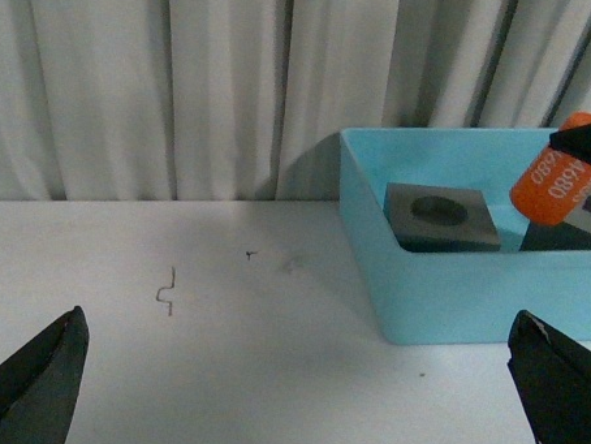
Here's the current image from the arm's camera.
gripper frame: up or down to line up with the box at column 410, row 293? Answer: To aim directly at the box at column 410, row 293, the end effector must shift, in its own frame, down.
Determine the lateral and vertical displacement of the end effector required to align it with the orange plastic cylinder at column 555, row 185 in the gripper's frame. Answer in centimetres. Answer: It's 23 cm to the right and 11 cm down.
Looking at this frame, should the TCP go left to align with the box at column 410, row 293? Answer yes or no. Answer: no
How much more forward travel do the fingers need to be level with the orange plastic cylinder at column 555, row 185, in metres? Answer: Still 0.27 m.
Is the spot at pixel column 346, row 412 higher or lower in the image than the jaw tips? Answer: In the image, the spot at pixel column 346, row 412 appears lower than the jaw tips.
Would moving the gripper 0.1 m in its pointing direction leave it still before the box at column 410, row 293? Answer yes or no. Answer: yes
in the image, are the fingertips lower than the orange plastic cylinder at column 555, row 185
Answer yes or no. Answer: Yes.
